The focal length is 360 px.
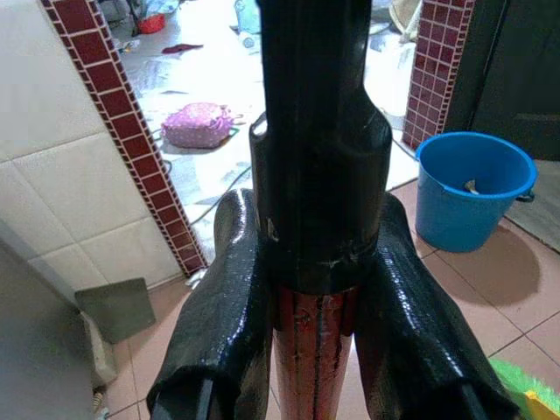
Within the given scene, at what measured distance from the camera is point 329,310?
0.07 metres

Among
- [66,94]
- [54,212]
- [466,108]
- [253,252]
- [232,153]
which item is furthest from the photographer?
[232,153]

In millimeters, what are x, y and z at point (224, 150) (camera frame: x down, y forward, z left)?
(-234, 1470, 235)

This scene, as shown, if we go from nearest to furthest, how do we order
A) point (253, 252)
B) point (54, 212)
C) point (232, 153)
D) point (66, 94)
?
point (253, 252)
point (66, 94)
point (54, 212)
point (232, 153)

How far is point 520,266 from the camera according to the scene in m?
0.95

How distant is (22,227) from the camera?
0.78 metres

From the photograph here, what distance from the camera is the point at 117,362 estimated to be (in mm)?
898

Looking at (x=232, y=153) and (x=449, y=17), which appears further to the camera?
(x=232, y=153)

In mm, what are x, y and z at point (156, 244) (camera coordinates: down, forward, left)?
(96, 943, 330)

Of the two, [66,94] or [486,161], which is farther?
[486,161]

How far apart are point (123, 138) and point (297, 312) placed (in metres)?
0.75

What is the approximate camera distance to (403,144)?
1.36 meters

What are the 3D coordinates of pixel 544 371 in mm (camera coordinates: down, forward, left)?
(355, 774, -571)

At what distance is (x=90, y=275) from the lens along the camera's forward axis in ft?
3.05

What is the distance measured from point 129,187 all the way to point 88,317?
36.4 centimetres

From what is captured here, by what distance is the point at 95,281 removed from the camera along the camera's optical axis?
94.7cm

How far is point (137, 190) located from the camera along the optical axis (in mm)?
825

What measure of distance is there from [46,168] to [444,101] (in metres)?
1.09

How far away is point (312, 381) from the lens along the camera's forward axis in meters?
0.09

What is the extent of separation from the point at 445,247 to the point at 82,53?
0.96 m

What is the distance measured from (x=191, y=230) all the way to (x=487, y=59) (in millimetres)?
983

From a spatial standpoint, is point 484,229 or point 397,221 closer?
point 397,221

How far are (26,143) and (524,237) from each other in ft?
4.04
